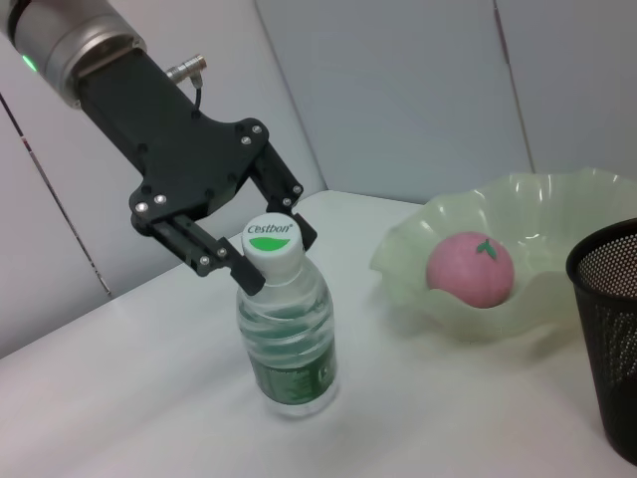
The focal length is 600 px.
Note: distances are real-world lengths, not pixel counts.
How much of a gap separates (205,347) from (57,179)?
13.88 inches

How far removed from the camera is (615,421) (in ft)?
1.00

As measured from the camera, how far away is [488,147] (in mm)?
609

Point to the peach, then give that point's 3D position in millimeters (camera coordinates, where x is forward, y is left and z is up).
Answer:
(470, 270), at (451, -109, -22)

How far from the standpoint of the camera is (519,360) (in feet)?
1.35

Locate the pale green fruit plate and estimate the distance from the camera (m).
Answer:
[518,190], 0.550 m

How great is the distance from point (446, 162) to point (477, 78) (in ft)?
0.38

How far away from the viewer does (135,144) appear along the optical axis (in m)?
0.32

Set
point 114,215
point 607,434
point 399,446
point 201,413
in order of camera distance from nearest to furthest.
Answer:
point 607,434
point 399,446
point 201,413
point 114,215

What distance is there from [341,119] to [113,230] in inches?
13.59

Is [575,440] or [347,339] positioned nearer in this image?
[575,440]

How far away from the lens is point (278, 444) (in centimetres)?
41.6

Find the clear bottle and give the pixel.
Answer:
[287,340]

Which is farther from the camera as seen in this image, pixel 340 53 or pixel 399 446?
pixel 340 53

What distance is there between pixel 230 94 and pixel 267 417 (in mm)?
532

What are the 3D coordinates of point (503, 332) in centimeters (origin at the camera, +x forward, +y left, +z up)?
(43.1, -12.7, -6.5)

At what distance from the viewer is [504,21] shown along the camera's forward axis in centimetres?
52.4

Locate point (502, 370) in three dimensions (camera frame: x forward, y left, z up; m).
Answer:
(0.407, -0.119, -0.088)

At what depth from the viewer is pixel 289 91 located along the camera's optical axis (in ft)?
2.89

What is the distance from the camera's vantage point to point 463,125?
62.4 centimetres
